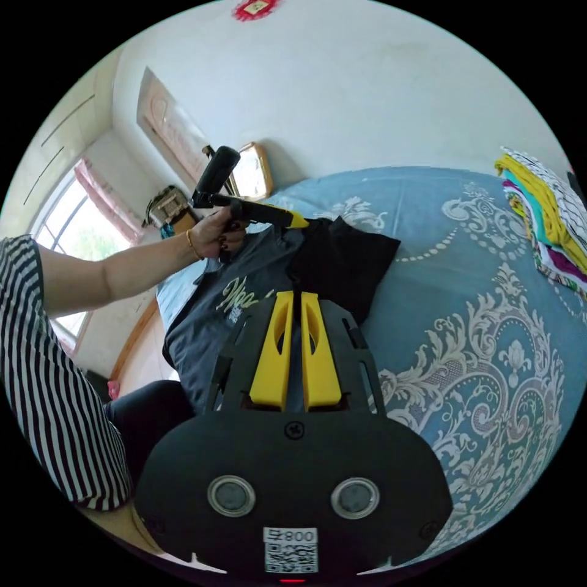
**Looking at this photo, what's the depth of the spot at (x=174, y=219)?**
That's 71.4 in.

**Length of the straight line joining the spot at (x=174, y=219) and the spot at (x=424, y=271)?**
Just about 102.5 in.

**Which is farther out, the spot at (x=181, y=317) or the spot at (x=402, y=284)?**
The spot at (x=181, y=317).

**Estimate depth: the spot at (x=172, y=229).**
Somewhere near 73.7 in.

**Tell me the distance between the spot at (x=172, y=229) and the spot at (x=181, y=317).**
They're about 82.4 in apart.

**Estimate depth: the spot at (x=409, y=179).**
Depth: 16.2 in.

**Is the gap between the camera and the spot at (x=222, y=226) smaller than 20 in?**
yes

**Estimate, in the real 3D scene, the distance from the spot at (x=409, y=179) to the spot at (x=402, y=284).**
I'd say 17.7 in.

